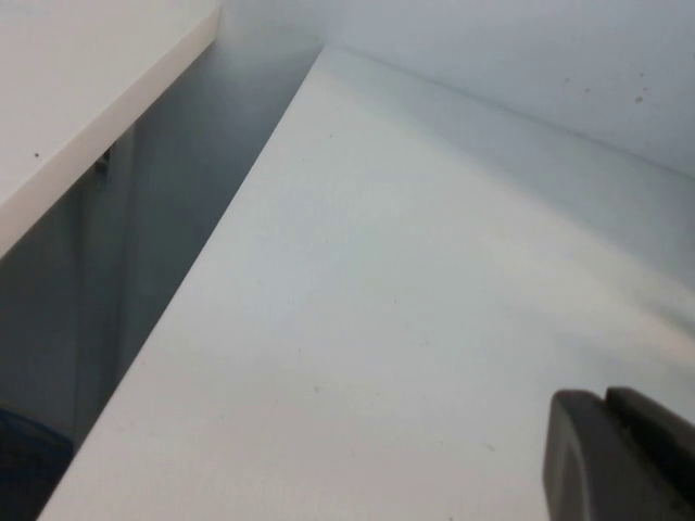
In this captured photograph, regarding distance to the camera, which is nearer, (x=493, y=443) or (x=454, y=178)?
(x=493, y=443)

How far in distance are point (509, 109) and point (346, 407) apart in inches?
15.26

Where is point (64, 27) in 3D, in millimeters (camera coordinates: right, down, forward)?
(-182, -158, 433)

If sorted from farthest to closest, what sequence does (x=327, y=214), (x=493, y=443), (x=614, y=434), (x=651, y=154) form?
(x=651, y=154) → (x=327, y=214) → (x=493, y=443) → (x=614, y=434)

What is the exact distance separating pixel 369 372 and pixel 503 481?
0.073 m

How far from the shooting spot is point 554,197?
48.9cm

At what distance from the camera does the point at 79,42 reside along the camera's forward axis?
1.395 feet

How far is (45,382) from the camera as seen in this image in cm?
70.6

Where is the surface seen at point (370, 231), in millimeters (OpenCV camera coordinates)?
(16, -22, 383)

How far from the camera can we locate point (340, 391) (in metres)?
0.287

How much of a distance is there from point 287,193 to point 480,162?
17.7 cm

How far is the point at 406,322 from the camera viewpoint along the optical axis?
13.17 inches

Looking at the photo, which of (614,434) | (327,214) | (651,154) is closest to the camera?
(614,434)

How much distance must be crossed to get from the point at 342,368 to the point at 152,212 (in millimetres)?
447

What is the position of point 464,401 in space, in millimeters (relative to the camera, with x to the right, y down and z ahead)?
(57, 62, 308)

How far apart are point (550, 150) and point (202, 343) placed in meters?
0.375

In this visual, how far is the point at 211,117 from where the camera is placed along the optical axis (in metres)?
0.610

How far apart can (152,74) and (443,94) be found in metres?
0.246

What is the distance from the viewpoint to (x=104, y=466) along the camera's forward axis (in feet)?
0.746

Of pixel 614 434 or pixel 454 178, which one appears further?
pixel 454 178

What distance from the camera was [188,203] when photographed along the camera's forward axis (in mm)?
672

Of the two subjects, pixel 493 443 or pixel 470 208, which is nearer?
pixel 493 443

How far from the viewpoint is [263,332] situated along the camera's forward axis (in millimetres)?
297
